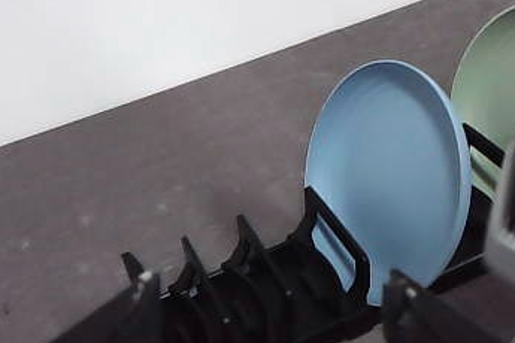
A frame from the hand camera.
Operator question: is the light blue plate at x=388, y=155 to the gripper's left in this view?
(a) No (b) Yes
(a)
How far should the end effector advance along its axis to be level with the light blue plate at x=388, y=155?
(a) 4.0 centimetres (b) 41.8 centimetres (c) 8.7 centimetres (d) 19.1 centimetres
(b)
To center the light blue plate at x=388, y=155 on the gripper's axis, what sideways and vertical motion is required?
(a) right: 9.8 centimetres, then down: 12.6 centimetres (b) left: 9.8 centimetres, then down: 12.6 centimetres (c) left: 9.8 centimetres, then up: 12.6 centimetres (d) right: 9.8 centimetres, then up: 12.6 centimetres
(a)
